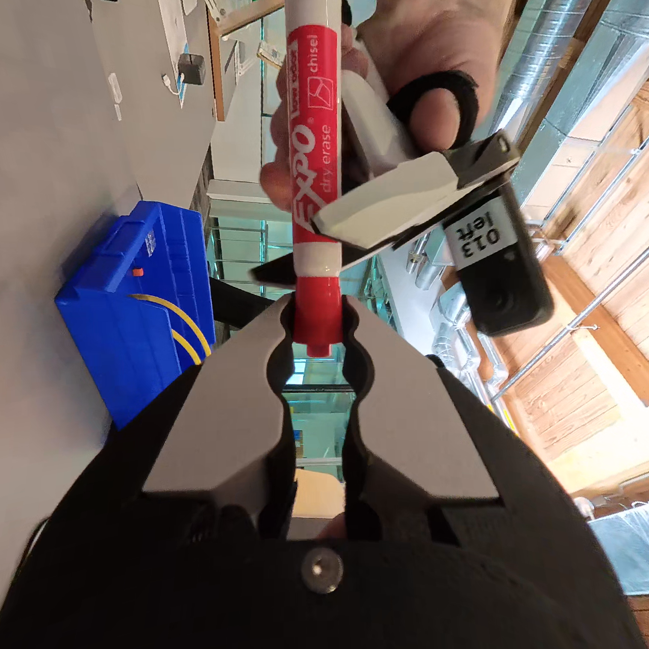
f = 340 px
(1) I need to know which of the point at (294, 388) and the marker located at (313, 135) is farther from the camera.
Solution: the point at (294, 388)
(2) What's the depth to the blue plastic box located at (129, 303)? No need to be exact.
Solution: approx. 1 foot
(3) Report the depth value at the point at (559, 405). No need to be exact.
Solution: approx. 10 feet
